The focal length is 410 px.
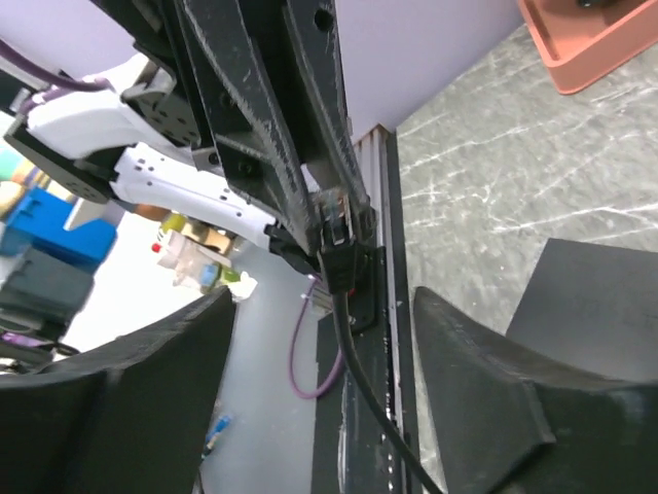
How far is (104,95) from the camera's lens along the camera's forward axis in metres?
0.329

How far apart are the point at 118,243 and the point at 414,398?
235.8 cm

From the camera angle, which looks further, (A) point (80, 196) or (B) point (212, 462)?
(B) point (212, 462)

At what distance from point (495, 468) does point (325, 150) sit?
0.107 meters

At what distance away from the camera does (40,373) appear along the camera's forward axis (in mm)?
69

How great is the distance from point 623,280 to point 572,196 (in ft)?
0.384

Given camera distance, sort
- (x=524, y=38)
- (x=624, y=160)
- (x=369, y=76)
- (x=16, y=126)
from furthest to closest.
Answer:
1. (x=369, y=76)
2. (x=524, y=38)
3. (x=16, y=126)
4. (x=624, y=160)

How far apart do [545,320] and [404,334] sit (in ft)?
0.575

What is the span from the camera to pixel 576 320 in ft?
0.967

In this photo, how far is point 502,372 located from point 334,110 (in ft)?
0.326

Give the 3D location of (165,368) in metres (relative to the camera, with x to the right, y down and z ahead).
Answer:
(-0.037, 0.027, 0.087)

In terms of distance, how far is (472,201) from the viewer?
47.0 centimetres

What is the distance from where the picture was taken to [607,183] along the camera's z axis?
13.87 inches

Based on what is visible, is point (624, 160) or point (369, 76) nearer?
point (624, 160)

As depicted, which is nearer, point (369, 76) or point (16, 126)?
point (16, 126)

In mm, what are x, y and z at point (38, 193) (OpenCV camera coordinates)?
(-1579, -269, 2119)

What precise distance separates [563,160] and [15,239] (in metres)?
2.516

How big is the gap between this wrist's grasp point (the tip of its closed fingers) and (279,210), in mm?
37

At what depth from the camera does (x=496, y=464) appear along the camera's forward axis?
0.225ft

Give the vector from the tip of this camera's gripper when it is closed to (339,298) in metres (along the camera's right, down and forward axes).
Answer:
(0.007, 0.003, 0.008)

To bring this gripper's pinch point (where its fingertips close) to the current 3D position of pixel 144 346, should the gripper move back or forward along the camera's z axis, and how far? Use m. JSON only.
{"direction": "back", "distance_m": 0.061}

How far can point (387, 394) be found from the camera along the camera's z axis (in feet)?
1.423

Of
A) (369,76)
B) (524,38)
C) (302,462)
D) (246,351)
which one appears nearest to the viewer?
(302,462)

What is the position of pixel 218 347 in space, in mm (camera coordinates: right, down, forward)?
(-36, 31, 123)

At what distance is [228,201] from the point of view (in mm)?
476

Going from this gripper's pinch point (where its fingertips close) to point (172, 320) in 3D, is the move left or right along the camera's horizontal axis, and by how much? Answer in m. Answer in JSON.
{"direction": "left", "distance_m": 0.038}

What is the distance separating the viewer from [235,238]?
1.070 metres
